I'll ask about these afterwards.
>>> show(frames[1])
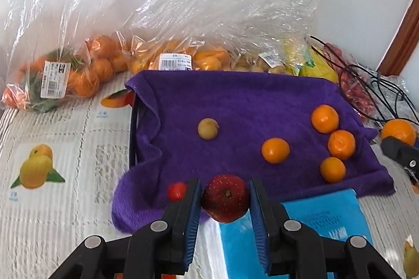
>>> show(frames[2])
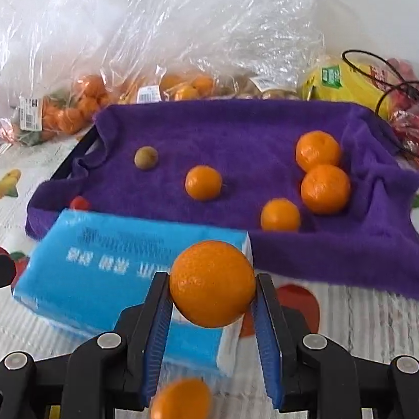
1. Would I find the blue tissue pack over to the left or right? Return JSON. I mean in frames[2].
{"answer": "left"}
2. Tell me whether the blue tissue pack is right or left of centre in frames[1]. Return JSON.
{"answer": "right"}
